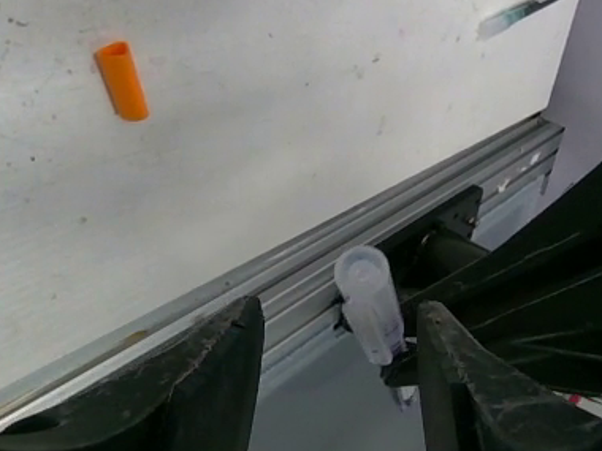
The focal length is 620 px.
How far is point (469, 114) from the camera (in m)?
0.531
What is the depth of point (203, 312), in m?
0.369
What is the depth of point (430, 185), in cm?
53.7
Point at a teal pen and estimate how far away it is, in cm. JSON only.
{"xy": [504, 19], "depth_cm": 49.7}
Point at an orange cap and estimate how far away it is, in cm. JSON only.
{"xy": [113, 59], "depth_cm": 23.8}
